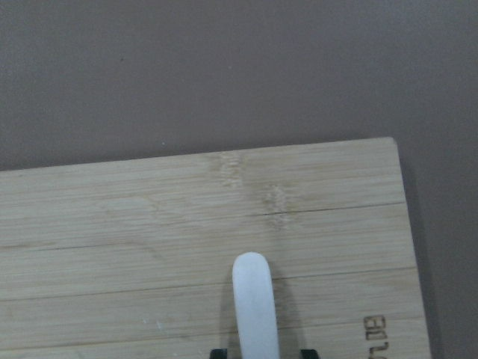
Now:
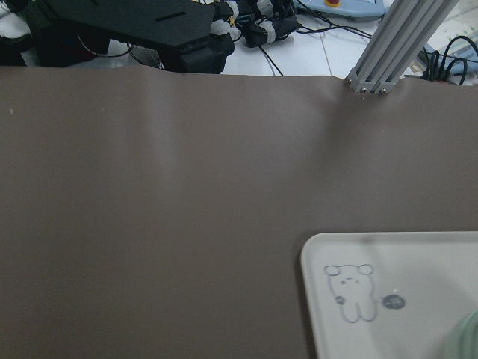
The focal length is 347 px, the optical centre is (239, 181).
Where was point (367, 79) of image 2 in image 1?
out of view
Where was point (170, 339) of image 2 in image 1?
out of view
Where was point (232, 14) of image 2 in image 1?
out of view
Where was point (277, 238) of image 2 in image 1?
out of view
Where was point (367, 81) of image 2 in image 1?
out of view
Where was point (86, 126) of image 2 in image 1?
out of view
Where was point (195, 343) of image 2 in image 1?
out of view
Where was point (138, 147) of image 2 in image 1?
out of view
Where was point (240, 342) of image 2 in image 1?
out of view
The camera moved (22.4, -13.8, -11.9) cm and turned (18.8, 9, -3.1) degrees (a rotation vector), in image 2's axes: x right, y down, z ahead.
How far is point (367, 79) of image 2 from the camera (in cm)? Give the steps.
In image 1: out of view, so can't triangulate
Estimated depth ≈ 52.0 cm
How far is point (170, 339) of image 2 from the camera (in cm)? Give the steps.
In image 1: out of view, so can't triangulate
Estimated depth ≈ 34.6 cm
